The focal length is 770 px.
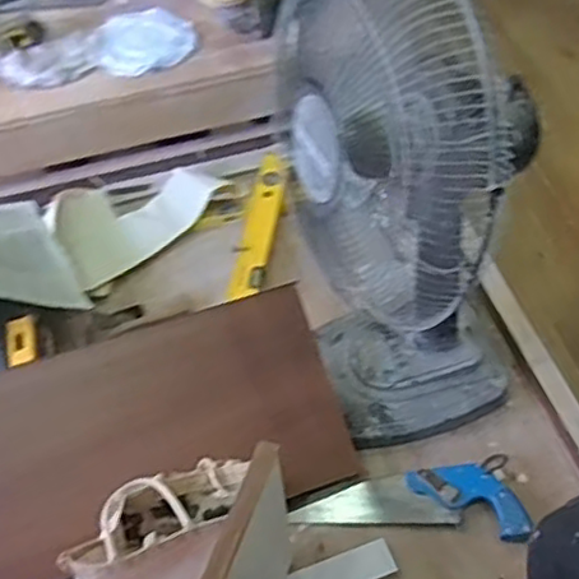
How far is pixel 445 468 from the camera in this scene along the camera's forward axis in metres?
1.059

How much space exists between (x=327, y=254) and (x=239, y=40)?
67.4cm

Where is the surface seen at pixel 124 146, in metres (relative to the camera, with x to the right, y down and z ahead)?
(-0.311, -0.267, 1.636)

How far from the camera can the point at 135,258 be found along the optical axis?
143.3cm

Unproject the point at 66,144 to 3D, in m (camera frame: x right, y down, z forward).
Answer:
(-0.408, -0.259, 1.597)

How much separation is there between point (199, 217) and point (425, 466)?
64.2 centimetres

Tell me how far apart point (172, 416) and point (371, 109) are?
50.9cm

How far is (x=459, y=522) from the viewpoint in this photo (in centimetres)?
100.4

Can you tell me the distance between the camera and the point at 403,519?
40.45 inches

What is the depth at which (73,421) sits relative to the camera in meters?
1.094

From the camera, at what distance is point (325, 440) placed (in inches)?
42.22

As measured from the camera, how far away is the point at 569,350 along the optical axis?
1602mm

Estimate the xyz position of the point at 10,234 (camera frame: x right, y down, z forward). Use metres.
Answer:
(-0.448, -0.079, 1.379)

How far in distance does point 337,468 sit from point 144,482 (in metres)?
0.271

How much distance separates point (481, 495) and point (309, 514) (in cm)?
24.8

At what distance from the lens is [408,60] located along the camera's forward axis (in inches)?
32.30

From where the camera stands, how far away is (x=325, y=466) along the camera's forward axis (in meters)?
1.065

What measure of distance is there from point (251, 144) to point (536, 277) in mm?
729
